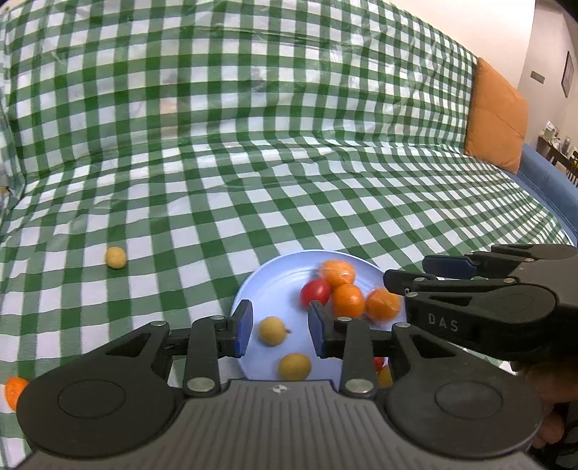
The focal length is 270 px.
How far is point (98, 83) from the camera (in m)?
0.338
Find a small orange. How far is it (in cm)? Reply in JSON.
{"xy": [382, 304], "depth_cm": 26.0}
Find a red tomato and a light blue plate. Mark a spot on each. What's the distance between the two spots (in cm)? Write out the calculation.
Red tomato: at (318, 289), depth: about 27.3 cm
Light blue plate: at (274, 287), depth: about 28.6 cm
Difference in the image plane: about 4.6 cm
Depth difference = 28.6 - 27.3 = 1.3 cm
Distance = sqrt(difference in the image plane^2 + depth difference^2) = sqrt(4.6^2 + 1.3^2) = 4.8 cm
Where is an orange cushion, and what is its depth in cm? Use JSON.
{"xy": [484, 126], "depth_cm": 77.0}
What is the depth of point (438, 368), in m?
0.060
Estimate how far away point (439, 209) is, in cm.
47.9
